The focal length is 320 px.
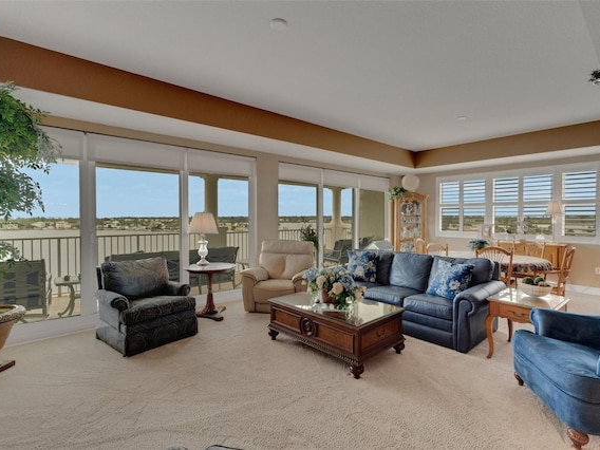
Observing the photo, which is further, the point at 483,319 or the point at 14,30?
the point at 483,319

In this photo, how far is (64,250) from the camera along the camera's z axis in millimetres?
4006

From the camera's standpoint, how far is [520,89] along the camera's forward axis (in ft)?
11.5

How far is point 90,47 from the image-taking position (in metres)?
2.87

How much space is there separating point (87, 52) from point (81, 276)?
2545mm

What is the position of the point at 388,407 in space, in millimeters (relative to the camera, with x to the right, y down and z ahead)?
(626, 1288, 2250)

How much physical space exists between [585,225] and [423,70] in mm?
4883

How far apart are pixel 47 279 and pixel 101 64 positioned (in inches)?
101

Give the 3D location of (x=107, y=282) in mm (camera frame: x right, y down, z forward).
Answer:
(-2044, 612, 3495)

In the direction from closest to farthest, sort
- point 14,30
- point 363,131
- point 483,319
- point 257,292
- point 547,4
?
point 547,4 < point 14,30 < point 483,319 < point 257,292 < point 363,131

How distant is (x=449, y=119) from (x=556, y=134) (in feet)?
6.53

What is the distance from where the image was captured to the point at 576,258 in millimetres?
5674

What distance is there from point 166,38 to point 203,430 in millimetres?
2940

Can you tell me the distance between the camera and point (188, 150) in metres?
4.77

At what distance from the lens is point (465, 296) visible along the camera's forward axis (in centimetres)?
306

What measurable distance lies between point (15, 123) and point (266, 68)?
2.16 metres

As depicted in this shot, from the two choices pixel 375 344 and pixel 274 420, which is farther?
pixel 375 344

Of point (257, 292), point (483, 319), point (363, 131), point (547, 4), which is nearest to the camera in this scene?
point (547, 4)

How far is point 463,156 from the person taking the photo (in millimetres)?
6227

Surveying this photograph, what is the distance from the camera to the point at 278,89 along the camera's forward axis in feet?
12.2

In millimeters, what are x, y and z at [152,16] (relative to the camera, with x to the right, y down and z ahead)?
(-1074, -1526, 2392)

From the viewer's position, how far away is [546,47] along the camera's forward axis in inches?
103

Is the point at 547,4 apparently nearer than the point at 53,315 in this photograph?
Yes
